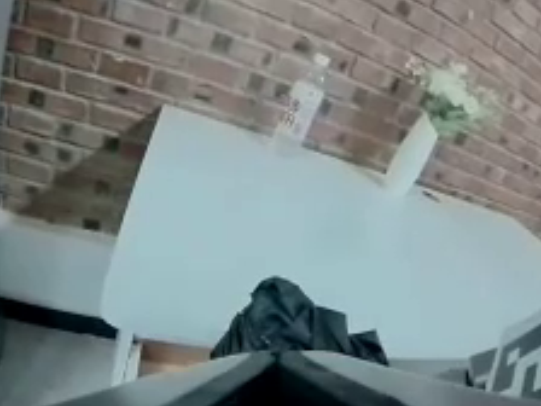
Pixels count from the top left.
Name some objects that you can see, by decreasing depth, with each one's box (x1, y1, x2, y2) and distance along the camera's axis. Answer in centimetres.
1. white vase with flowers: [384, 58, 495, 196]; 71.4 cm
2. clear plastic bottle: [273, 53, 331, 147]; 70.4 cm
3. black plastic bag: [210, 278, 389, 365]; 20.0 cm

